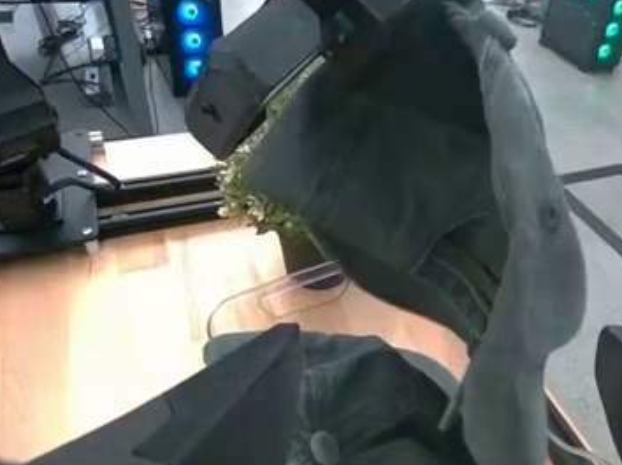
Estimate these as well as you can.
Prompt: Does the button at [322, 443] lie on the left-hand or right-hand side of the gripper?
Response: Left

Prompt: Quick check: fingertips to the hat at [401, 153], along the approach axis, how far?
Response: About 141 mm

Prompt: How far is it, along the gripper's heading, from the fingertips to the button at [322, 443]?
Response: About 128 mm

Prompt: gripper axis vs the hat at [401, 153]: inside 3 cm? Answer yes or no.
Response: Yes

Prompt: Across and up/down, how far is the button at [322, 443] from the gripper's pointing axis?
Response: 44 mm left and 120 mm down

